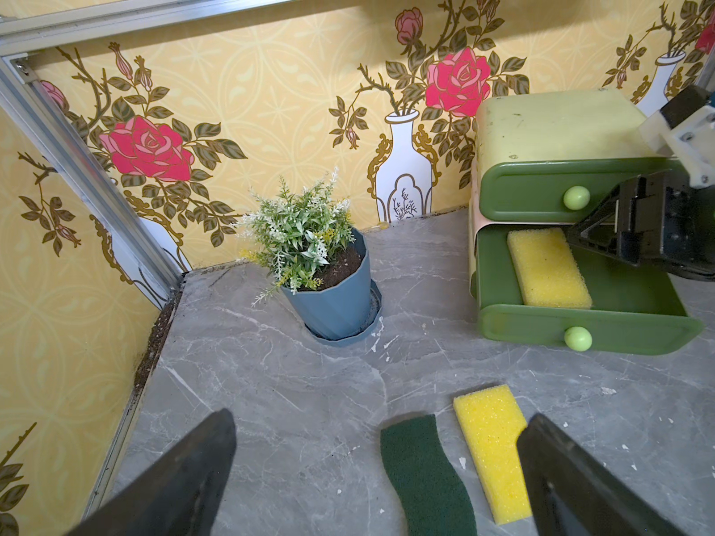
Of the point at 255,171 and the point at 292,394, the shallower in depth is the point at 292,394.
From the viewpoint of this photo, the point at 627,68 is 556 mm away.
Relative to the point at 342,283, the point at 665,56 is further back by 170 mm.
